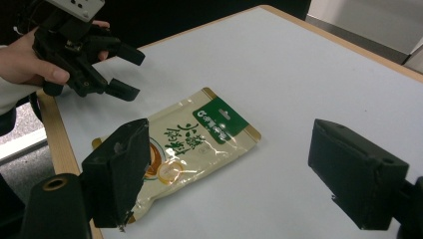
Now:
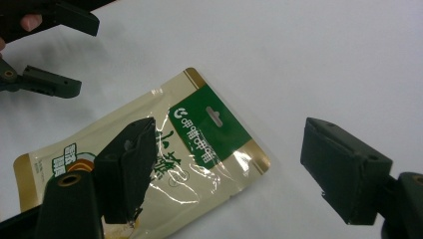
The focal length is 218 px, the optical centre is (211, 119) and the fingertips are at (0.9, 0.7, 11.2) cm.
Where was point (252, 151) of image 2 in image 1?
[250, 131]
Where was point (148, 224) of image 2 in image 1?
[188, 173]
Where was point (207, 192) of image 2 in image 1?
[223, 155]
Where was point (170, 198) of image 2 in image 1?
[201, 159]
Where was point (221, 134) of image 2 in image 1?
[230, 123]
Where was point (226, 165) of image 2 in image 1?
[234, 140]
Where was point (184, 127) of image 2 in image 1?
[205, 121]
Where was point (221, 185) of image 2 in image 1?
[232, 151]
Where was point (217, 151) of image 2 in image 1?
[228, 133]
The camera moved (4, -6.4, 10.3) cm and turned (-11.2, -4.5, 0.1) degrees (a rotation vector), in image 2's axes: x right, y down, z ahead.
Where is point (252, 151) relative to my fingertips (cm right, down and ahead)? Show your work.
In image 1: (250, 131)
Lens distortion: small
With the camera's turn undone = (250, 131) rotated by (11.2, 4.5, -0.1) degrees = (268, 88)
Disparity in y = 88 − 151 = -63 px
Pixels from centre = 88 − 119 = -31 px
Depth = (focal length × move down − pixels from centre × move ahead) / disparity = (218 × (-6.4) − (-31) × 10.3) / (-63) = (-1395.2 − (-319.3)) / (-63) = -1075.9 / (-63) = 17.1 cm
Right of the camera = (x − centre x) × depth / focal length = (252 − 211) × 17.1 / 218 = 3.2 cm
Down from the camera = (y − centre y) × depth / focal length = (151 − 119) × 17.1 / 218 = 2.5 cm
Offset = (right, down, depth) − fingertips = (3.2, 2.5, 17.1) − (0.9, 0.7, 11.2) = (2.3, 1.8, 5.9) cm
Between the fingers? no
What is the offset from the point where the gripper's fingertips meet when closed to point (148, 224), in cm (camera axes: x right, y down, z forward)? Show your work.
In image 1: (188, 173)
Lens distortion: small
With the camera's turn undone = (188, 173) rotated by (11.2, 4.5, -0.1) degrees = (206, 129)
Disparity in y = 129 − 224 = -95 px
Pixels from centre = 129 − 119 = 10 px
Depth = (focal length × move down − pixels from centre × move ahead) / disparity = (218 × (-6.4) − 10 × 10.3) / (-95) = (-1395.2 − 103) / (-95) = -1498.2 / (-95) = 15.8 cm
Right of the camera = (x − centre x) × depth / focal length = (148 − 211) × 15.8 / 218 = -4.6 cm
Down from the camera = (y − centre y) × depth / focal length = (224 − 119) × 15.8 / 218 = 7.6 cm
Offset = (right, down, depth) − fingertips = (-4.6, 7.6, 15.8) − (0.9, 0.7, 11.2) = (-5.5, 6.9, 4.6) cm
Between the fingers? no
